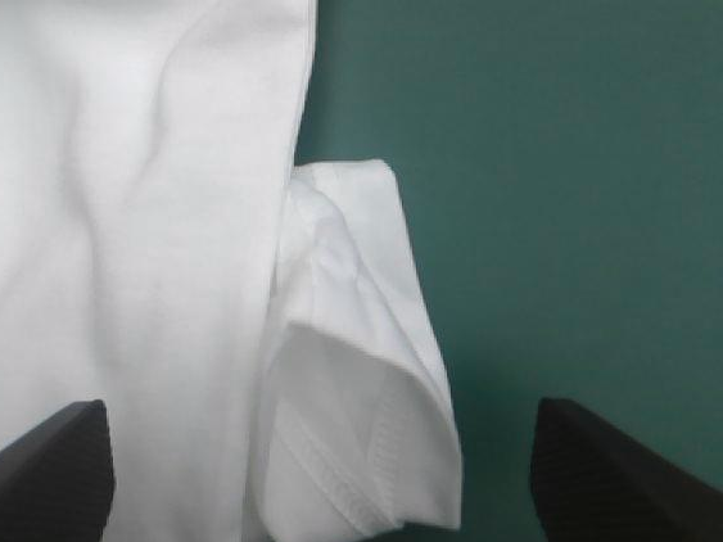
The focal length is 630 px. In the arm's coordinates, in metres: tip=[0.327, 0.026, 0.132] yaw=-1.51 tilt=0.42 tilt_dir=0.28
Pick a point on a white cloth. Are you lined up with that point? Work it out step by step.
White cloth: at (113, 127)
Going straight down, the gripper lands at: (332, 404)
Gap right in the picture ≈ -0.063 m
Gap up in the picture ≈ 0.075 m
Picture right, in the arm's axes = (cos(yaw), sin(yaw)) = (cos(-1.51), sin(-1.51)) = (0.061, -0.998)
Picture up, in the arm's axes = (-sin(yaw), cos(yaw)) = (0.998, 0.061)
Move = gap right × picture right + gap up × picture up = -0.063 × (0.061, -0.998) + 0.075 × (0.998, 0.061) = (0.071, 0.067) m
Target = tip + move = (0.327, 0.026) + (0.071, 0.067) = (0.398, 0.093) m
Distance to move = √(0.071² + 0.067²) = 0.098 m
Lined up (within 0.02 m)? 0.098 ≥ 0.02, so no
